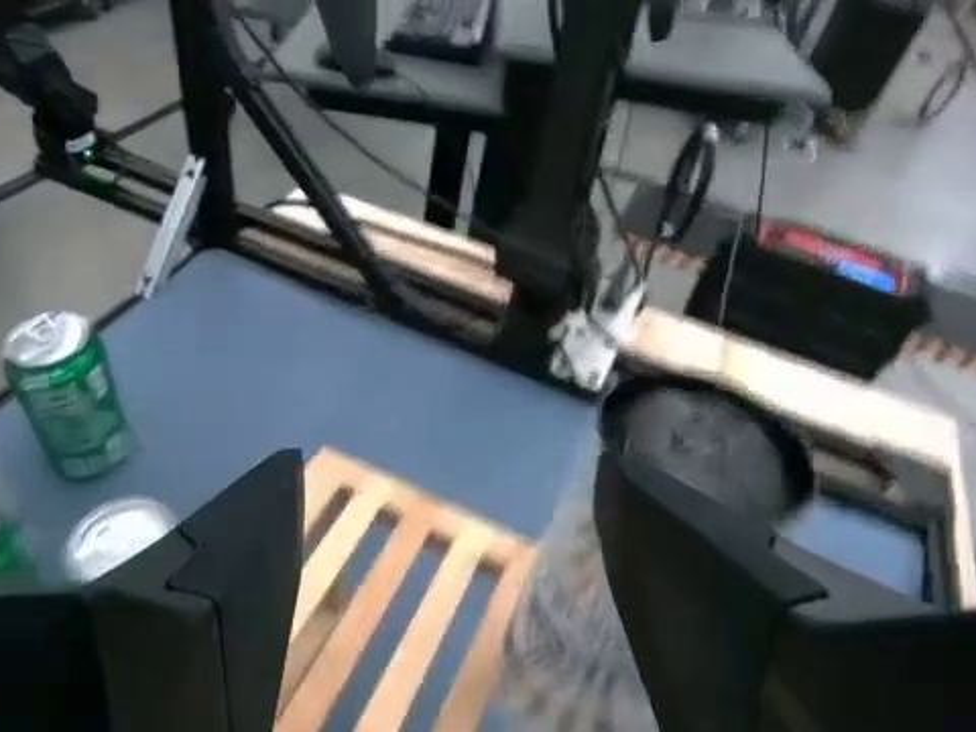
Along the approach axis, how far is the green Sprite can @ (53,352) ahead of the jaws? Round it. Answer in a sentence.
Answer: The forward offset of the green Sprite can @ (53,352) from the gripper's fingertips along the gripper's pointing direction is 31cm.
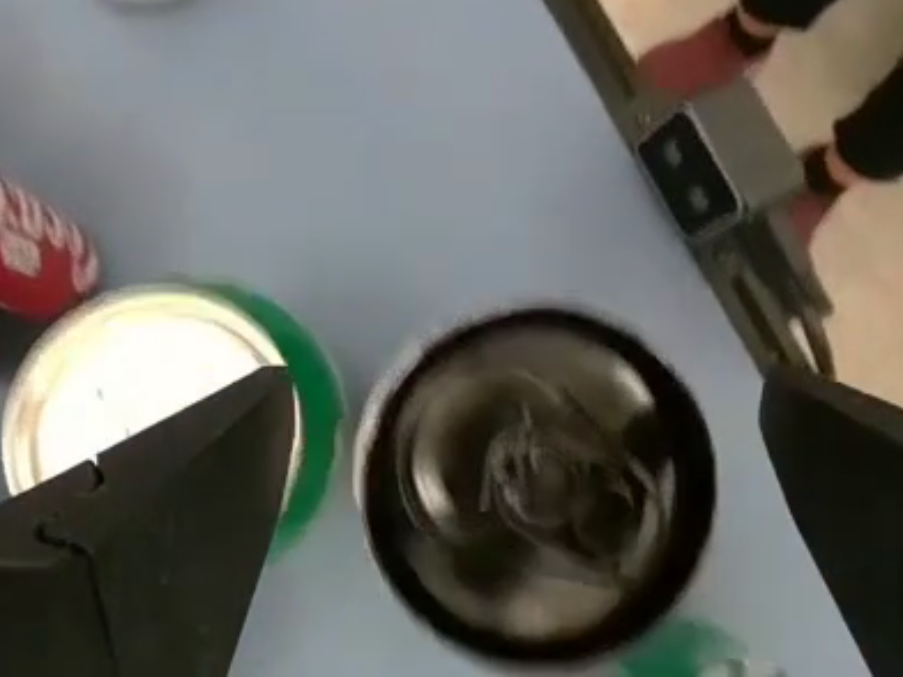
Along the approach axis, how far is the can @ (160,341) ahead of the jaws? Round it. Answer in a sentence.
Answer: The forward offset of the can @ (160,341) from the gripper's fingertips along the gripper's pointing direction is 3cm.
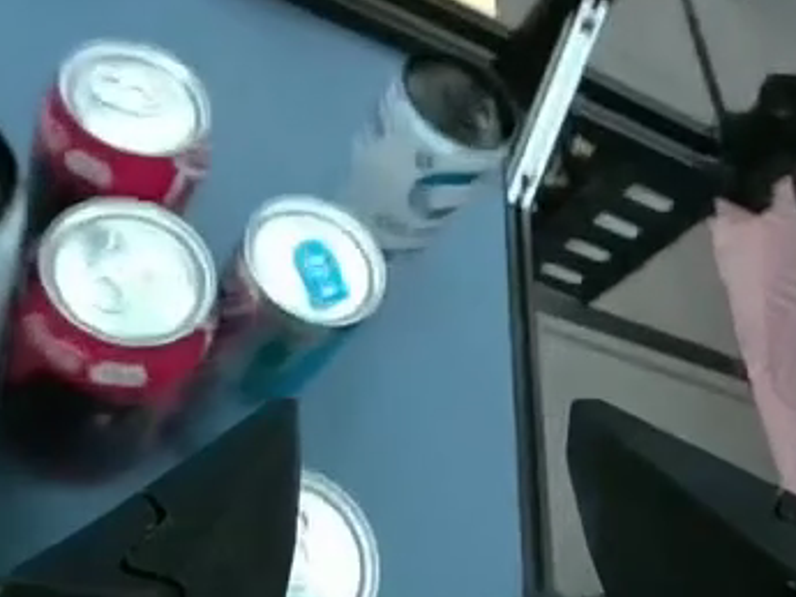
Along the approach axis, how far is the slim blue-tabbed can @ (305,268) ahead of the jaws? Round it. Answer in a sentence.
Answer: The forward offset of the slim blue-tabbed can @ (305,268) from the gripper's fingertips along the gripper's pointing direction is 16cm.
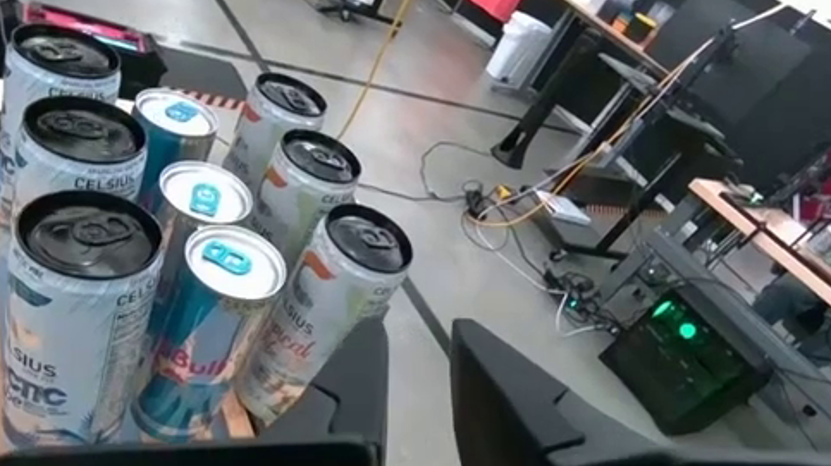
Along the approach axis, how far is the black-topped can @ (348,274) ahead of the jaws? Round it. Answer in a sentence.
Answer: The forward offset of the black-topped can @ (348,274) from the gripper's fingertips along the gripper's pointing direction is 17cm.
